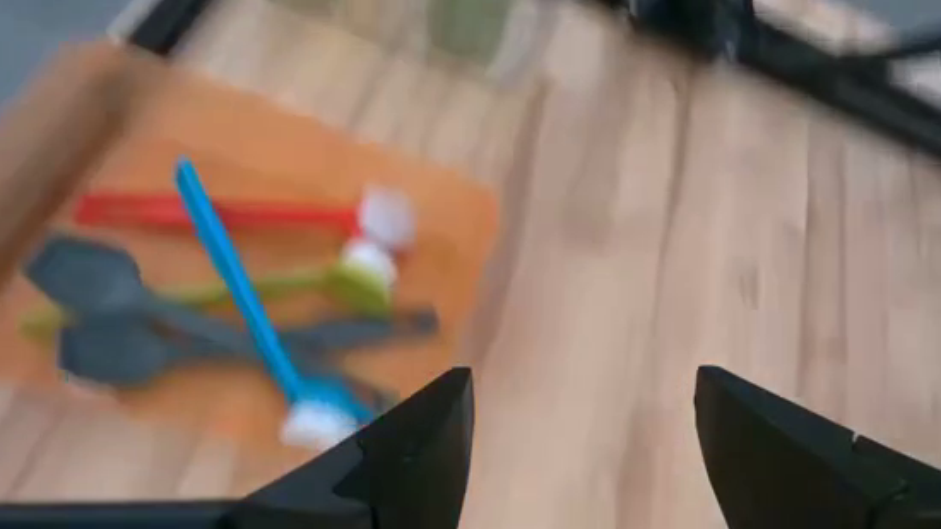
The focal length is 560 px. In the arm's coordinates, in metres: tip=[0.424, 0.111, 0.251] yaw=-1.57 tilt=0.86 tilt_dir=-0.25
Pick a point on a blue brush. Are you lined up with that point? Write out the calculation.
Blue brush: at (325, 415)
Spot straight below the gripper: (439, 523)
Gap right in the image ≈ -0.070 m
Gap up in the image ≈ 0.048 m
Image right, in the arm's axes = (cos(yaw), sin(yaw)) = (cos(-1.57), sin(-1.57)) = (0.001, -1.000)
Image up, in the arm's axes = (-sin(yaw), cos(yaw)) = (1.000, 0.001)
Move = gap right · image right + gap up · image up = -0.070 · (0.001, -1.000) + 0.048 · (1.000, 0.001) = (0.048, 0.070) m
Goal = tip + move = (0.424, 0.111) + (0.048, 0.070) = (0.472, 0.181) m
Distance to move = √(0.048² + 0.070²) = 0.085 m
Lined up (within 0.02 m)? 0.085 ≥ 0.02, so no
